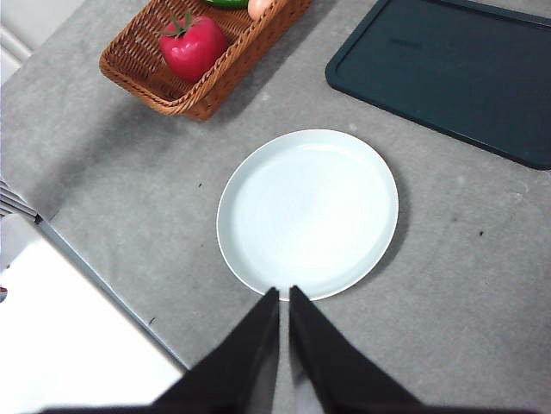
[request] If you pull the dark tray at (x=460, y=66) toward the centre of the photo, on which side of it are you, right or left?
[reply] left
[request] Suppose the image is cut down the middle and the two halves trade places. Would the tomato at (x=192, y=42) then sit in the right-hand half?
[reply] yes
